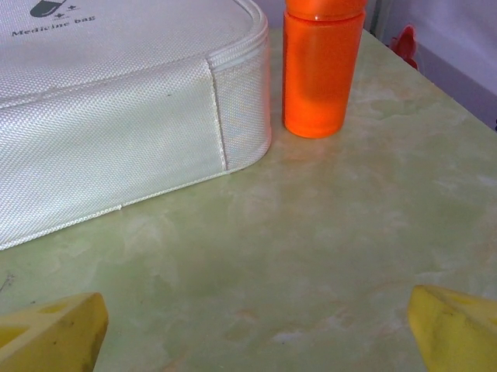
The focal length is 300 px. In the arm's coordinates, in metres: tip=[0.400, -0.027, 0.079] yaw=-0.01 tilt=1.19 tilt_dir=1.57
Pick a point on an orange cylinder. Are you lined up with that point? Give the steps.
Orange cylinder: pixel (323, 29)
Going straight down, the gripper lands at: (264, 362)
Offset right in the image ≈ 0.045 m
Offset up in the image ≈ 0.155 m
Image right, in the arm's axes = (cos(yaw), sin(yaw)) = (cos(-0.01), sin(-0.01)) = (1.000, -0.010)
Image up, in the arm's axes = (-sin(yaw), cos(yaw)) = (0.010, 1.000)
Move = offset right × image right + offset up × image up = 0.045 × (1.000, -0.010) + 0.155 × (0.010, 1.000) = (0.047, 0.155) m
Goal = tip + move = (0.400, -0.027) + (0.047, 0.155) = (0.447, 0.128) m
Length of the move = √(0.047² + 0.155²) = 0.162 m
Lined up (within 0.02 m)? 0.162 ≥ 0.02, so no
